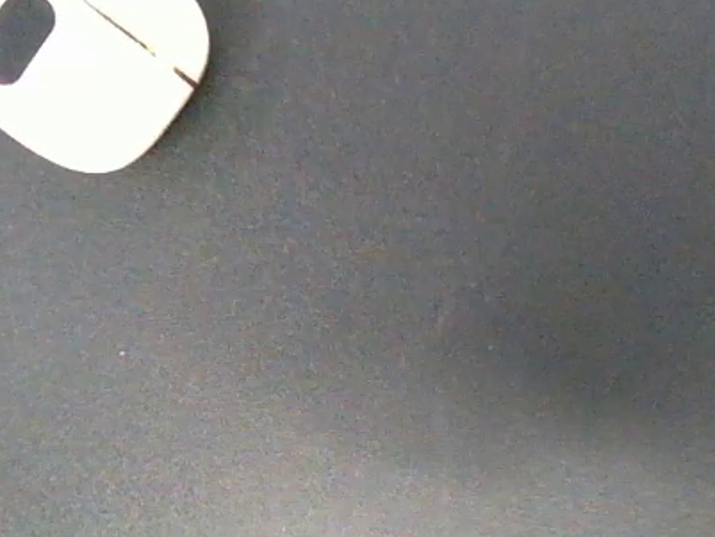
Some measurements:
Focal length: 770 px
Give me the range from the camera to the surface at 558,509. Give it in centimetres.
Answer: 15.5
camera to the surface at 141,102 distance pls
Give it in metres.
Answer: 0.156
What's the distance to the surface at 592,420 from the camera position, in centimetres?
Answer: 15.5
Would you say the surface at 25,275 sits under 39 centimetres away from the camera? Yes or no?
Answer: yes
